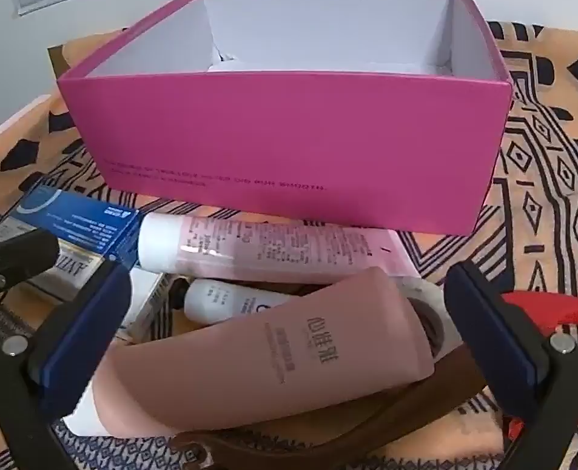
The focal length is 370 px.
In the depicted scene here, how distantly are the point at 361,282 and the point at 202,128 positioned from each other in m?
0.123

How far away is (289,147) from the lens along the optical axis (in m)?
0.198

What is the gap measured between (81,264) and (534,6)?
0.473 meters

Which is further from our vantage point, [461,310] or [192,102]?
[192,102]

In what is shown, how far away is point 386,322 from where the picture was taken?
154 millimetres

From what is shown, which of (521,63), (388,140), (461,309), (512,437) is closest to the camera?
(461,309)

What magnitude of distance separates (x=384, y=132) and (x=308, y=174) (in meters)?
0.054

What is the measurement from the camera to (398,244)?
0.715 feet

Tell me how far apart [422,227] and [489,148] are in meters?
0.069

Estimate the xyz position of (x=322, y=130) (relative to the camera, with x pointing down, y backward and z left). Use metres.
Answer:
(-0.052, -0.183, -0.017)

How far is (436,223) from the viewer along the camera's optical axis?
0.212 meters

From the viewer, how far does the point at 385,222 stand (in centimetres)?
22.3

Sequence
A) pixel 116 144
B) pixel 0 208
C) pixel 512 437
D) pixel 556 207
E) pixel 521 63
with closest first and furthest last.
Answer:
pixel 512 437, pixel 556 207, pixel 116 144, pixel 0 208, pixel 521 63

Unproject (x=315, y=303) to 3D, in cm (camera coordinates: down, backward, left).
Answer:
(3.1, -16.4, -1.1)

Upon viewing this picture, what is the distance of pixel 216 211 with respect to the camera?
26.1cm

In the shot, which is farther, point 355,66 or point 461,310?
point 355,66

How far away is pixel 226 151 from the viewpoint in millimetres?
215

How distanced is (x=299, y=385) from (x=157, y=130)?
17.0 cm

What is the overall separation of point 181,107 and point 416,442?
0.209 metres

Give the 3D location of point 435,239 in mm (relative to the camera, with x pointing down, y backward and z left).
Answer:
(5, -217, -89)

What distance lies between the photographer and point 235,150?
8.32 inches

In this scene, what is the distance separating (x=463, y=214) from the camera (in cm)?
20.1

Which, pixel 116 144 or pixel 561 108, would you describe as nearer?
pixel 116 144
